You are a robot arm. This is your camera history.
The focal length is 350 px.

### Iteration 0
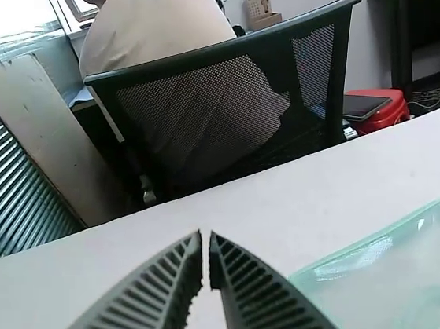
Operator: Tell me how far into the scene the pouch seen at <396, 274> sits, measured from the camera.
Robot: 296 mm or so.
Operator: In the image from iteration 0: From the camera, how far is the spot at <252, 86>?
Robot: It's roughly 678 mm from the lens.
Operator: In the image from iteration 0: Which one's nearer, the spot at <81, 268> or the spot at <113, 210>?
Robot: Should be the spot at <81, 268>.

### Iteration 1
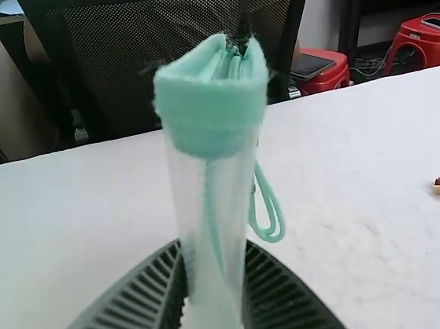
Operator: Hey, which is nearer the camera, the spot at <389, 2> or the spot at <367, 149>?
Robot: The closer one is the spot at <367, 149>.
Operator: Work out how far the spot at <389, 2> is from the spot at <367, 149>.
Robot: Looks like 1858 mm.
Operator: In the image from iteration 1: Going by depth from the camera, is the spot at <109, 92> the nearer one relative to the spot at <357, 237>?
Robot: No
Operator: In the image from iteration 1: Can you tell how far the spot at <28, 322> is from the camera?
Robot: That's 295 mm.

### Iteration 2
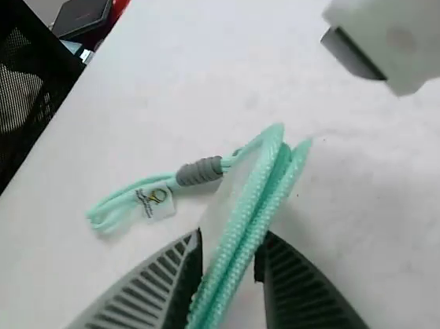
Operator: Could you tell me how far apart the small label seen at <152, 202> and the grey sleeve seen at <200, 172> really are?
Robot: Estimated: 58 mm.
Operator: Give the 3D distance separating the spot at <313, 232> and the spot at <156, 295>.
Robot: Approximately 142 mm.
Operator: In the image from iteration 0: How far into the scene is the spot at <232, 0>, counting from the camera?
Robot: Its depth is about 1743 mm.
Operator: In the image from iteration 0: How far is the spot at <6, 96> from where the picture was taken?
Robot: Somewhere near 1008 mm.

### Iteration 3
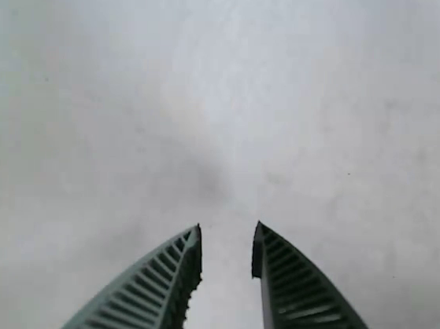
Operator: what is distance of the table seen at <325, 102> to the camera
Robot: I'd say 161 mm.
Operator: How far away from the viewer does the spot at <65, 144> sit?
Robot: 160 mm.
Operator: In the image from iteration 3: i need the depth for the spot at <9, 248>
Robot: That's 157 mm.
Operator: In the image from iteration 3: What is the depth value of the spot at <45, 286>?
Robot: Estimated at 156 mm.
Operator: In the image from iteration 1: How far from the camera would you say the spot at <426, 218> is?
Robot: Its depth is about 303 mm.
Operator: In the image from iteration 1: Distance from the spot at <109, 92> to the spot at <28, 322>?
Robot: They're about 479 mm apart.
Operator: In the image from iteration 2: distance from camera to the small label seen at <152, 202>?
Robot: Approximately 297 mm.
